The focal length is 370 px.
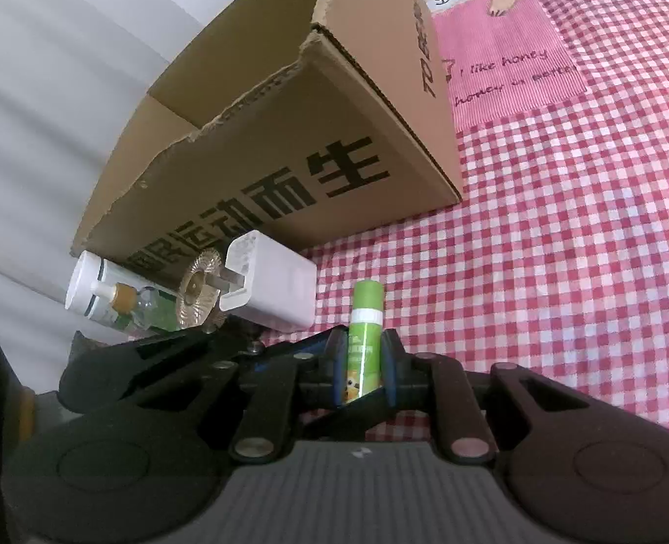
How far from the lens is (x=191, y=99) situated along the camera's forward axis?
366 mm

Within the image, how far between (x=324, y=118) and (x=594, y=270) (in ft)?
0.39

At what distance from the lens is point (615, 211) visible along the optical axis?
0.389ft

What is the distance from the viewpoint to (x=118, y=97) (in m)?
1.11

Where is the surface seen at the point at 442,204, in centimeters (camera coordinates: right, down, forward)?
(5.3, -3.3, 17.1)

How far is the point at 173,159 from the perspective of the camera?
0.480 ft

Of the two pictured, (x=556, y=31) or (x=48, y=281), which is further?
(x=48, y=281)

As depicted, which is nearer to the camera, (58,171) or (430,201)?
(430,201)

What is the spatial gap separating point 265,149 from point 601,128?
0.511ft

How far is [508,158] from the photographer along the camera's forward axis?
161 mm

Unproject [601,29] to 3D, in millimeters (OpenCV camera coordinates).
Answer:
(157, -145, 139)

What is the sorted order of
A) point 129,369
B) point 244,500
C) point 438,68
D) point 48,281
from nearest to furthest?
point 244,500, point 129,369, point 438,68, point 48,281

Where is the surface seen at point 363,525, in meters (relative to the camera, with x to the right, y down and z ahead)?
(0.003, 0.035, 0.041)

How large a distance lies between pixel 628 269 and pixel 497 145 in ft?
0.31

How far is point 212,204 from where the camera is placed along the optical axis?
0.18m

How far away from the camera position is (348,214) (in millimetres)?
186

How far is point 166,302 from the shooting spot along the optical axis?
0.814 ft

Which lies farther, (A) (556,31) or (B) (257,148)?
(A) (556,31)

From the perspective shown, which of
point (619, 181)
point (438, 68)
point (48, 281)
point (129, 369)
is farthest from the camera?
point (48, 281)

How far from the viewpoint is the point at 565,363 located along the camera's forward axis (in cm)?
11.6

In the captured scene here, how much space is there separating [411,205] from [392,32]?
0.285 feet

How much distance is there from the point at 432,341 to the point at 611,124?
0.450ft
